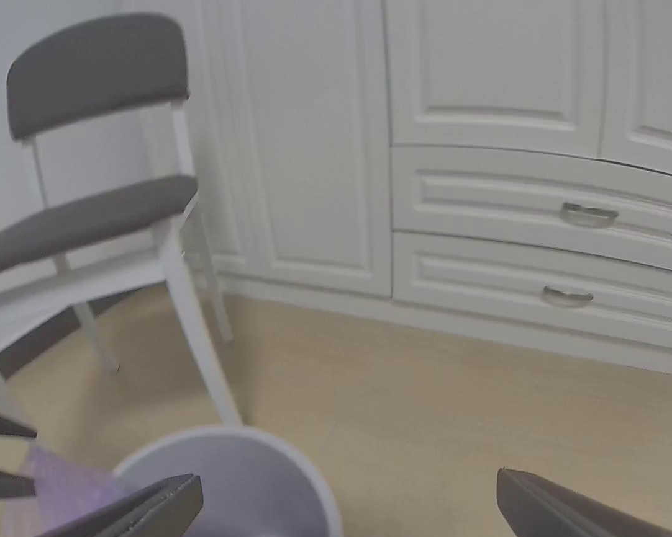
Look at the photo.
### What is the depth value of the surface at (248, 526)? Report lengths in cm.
Approx. 31.9 centimeters.

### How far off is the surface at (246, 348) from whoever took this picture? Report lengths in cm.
Approx. 78.9 centimeters.

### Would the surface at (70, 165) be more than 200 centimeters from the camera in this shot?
No.

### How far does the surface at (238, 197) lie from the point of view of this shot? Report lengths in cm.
Approx. 87.6 centimeters.

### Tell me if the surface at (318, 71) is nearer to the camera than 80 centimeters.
Yes.

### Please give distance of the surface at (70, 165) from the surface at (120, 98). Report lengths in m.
Approx. 0.554 meters.

